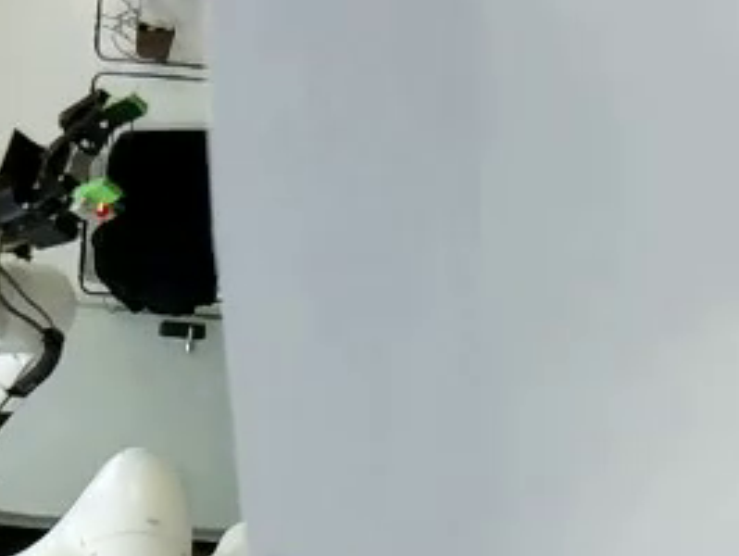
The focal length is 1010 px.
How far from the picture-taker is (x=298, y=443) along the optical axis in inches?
5.51

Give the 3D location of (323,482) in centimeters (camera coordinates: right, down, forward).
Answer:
(-0.6, 3.0, 14.4)

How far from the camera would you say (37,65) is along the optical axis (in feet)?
14.62

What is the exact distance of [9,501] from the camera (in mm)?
5340

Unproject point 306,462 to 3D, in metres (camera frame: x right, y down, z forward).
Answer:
(-0.009, 0.026, 0.142)

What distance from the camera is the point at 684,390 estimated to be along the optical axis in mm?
178

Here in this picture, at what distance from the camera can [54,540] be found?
3.354 ft

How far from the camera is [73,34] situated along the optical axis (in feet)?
14.53

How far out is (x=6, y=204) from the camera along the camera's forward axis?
834 mm

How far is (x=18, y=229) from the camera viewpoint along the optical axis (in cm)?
84.3

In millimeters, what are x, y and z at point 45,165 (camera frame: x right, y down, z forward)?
(-280, -100, 840)

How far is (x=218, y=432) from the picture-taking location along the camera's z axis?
5233 mm
